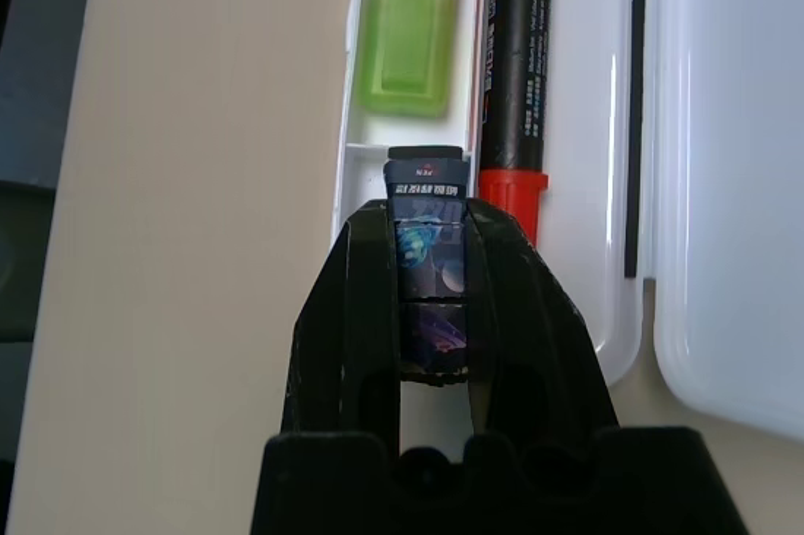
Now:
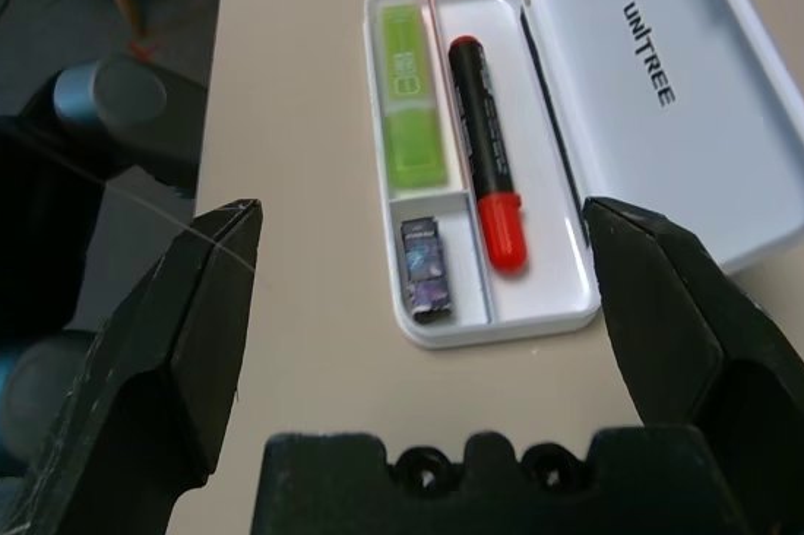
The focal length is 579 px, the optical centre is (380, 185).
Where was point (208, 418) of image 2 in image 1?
on the gripper
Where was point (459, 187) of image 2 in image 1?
[460, 140]
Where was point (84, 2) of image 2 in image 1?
out of view
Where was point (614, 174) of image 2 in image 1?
[715, 183]
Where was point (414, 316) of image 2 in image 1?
hidden
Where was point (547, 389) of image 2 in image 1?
hidden
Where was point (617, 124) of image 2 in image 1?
[748, 104]
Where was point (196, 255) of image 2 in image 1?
on the gripper
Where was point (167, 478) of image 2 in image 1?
on the gripper
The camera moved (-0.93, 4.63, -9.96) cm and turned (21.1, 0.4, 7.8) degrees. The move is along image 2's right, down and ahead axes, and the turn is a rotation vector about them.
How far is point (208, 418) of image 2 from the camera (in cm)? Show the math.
In image 1: it moves with the camera, so can't triangulate
Depth: about 8.9 cm
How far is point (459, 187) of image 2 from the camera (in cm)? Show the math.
In image 1: (460, 140)
Lens distortion: small
Corrected for the turn = (460, 140) rotated by (-21.1, -0.4, -7.8) degrees = (467, 347)
Disparity in y = 347 - 187 = 160 px
Pixels from centre = 347 - 185 = 162 px
Depth = (focal length * move down - pixels from centre * move ahead) / disparity = (579 * 4.63 - 162 * (-9.96)) / 160 = (2680.77 - (-1613.52)) / 160 = 4294.29 / 160 = 26.8 cm
